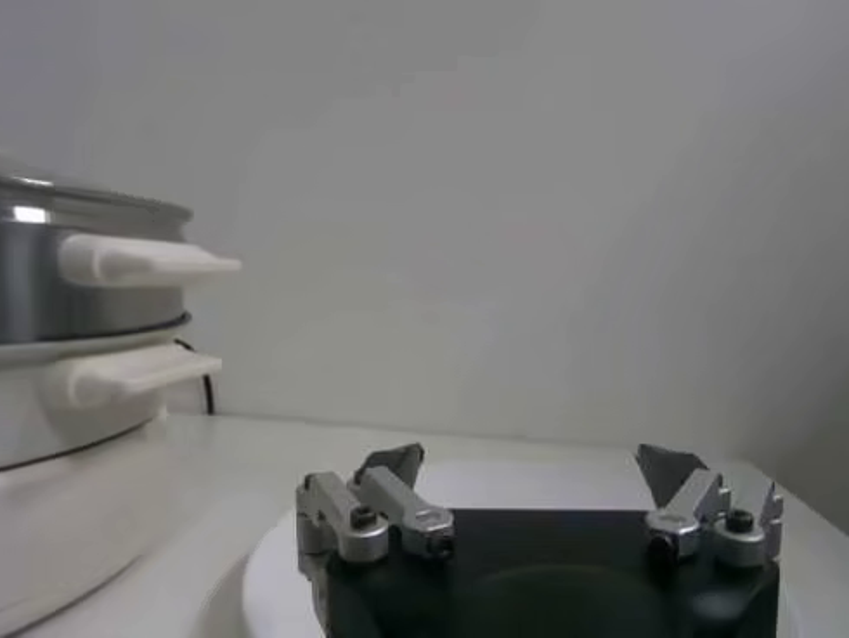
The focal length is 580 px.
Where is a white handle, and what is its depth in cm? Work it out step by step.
Pixel: (85, 382)
Opposite edges: (41, 389), (221, 362)
Apparent span = sqrt((221 - 41)**2 + (389 - 362)**2) = 182 px
Physical span ~ 9.1 cm
Depth = focal length * physical span / apparent span = 580 * 9.1 / 182 = 29.0 cm
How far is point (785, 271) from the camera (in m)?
0.66
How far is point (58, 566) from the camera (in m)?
0.28
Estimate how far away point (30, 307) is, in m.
0.25
